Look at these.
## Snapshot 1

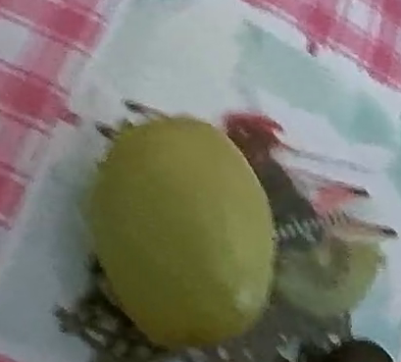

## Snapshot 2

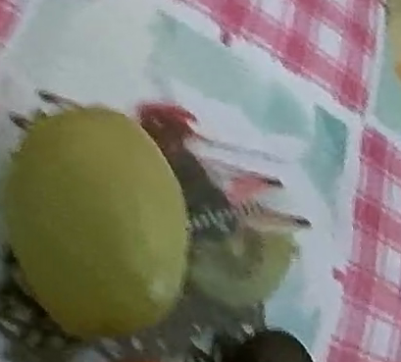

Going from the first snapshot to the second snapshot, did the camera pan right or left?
Right
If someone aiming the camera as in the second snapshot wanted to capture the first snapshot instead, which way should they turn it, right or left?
Left
